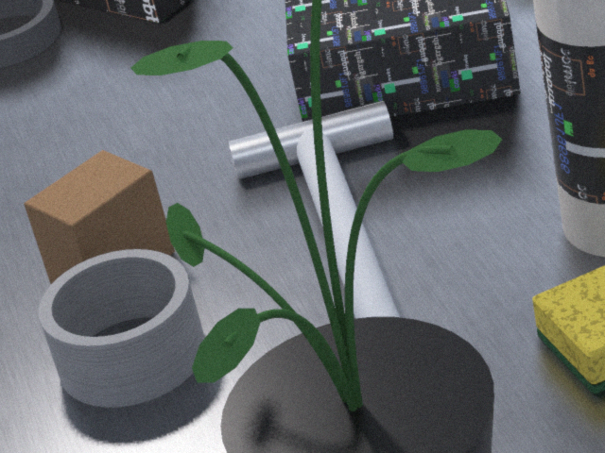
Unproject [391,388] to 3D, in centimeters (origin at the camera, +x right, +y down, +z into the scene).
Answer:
(4.3, 7.7, 88.7)

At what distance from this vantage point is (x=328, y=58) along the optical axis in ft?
4.184

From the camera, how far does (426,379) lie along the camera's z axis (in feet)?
2.911

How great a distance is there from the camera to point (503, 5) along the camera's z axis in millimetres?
1273

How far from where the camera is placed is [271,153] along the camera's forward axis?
4.134ft

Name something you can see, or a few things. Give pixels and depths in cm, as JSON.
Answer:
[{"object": "box", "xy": [97, 213], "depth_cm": 115.9}]

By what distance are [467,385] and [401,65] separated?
1.453 ft

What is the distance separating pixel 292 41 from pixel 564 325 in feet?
1.126

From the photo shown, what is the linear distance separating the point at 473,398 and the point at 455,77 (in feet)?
1.497

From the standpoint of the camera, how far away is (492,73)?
1.286 metres

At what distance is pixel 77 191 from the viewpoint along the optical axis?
3.862ft

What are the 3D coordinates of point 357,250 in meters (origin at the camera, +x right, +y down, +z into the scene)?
(0.034, 0.015, 1.140)

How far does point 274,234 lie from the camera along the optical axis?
121.5 cm

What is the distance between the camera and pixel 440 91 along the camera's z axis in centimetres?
129.3

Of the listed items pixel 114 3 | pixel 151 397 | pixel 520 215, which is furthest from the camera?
pixel 114 3

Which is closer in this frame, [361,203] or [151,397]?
[361,203]

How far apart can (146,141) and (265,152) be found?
0.119 metres

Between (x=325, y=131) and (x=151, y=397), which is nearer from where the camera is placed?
(x=151, y=397)
